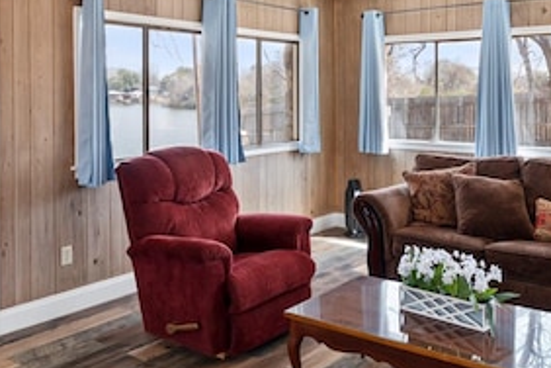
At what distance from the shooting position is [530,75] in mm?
5264

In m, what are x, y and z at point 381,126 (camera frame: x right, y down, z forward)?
(1.08, -0.60, 6.05)

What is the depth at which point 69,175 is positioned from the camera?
4.14m

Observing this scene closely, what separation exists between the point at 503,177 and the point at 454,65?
5.94ft

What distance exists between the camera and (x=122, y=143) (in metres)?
4.47

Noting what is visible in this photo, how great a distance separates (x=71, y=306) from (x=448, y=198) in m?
2.69

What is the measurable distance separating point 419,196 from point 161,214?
6.11ft

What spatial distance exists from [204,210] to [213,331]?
33.2 inches

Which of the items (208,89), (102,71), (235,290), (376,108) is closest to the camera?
(235,290)

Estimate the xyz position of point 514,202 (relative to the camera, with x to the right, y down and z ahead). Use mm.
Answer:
(1592, 111, 3998)

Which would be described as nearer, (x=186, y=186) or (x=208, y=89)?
(x=186, y=186)

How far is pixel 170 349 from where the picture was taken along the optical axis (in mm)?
3633

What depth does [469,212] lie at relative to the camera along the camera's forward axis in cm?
407

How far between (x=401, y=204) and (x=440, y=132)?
1837 millimetres

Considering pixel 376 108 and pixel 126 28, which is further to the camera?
pixel 376 108

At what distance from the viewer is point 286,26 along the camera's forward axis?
5804 millimetres

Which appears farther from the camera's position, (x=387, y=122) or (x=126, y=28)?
(x=387, y=122)

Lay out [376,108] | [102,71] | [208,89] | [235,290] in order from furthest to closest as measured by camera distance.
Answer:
[376,108] > [208,89] > [102,71] > [235,290]

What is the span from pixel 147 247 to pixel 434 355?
70.0 inches

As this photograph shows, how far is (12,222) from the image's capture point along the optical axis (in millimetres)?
3890

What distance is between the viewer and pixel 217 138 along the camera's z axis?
4936mm

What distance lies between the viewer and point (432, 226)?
428cm

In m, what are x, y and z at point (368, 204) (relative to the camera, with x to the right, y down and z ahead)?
(0.65, 0.13, 4.24)
